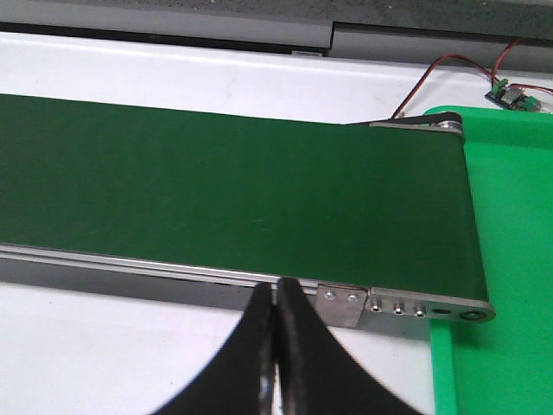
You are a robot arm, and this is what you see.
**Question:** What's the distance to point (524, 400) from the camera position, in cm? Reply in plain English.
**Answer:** The camera is separated from point (524, 400) by 30.1 cm.

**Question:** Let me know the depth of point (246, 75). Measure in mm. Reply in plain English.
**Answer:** Relative to the camera, point (246, 75) sits at a depth of 518 mm.

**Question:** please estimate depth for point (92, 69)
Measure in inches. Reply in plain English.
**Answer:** The estimated depth of point (92, 69) from the camera is 20.6 in.

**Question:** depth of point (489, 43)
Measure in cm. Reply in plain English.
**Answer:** The depth of point (489, 43) is 49.8 cm.

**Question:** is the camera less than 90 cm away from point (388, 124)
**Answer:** yes

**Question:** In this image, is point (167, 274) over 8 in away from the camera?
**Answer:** yes

